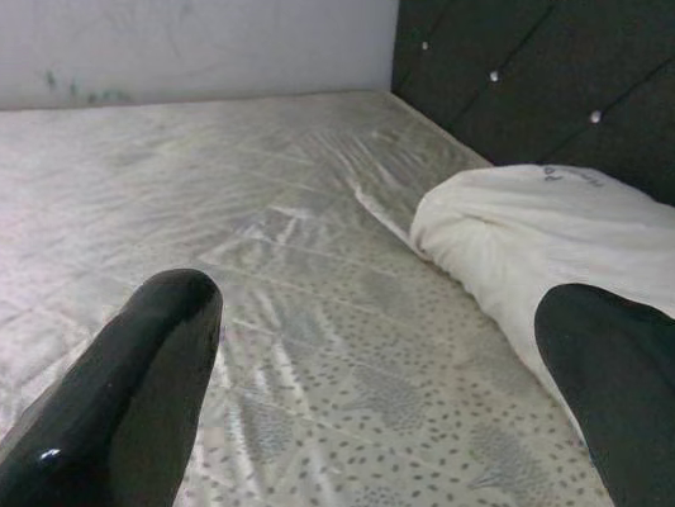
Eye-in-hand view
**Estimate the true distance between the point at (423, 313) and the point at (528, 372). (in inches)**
~6.0 in

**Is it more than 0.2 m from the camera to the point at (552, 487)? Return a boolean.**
true

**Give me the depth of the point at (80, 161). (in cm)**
Somewhere near 98.9 cm.

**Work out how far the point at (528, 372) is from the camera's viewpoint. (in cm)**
Roughly 62.2 cm.

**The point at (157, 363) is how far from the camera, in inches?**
The depth is 2.9 in.

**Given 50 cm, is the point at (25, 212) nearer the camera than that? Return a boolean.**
false

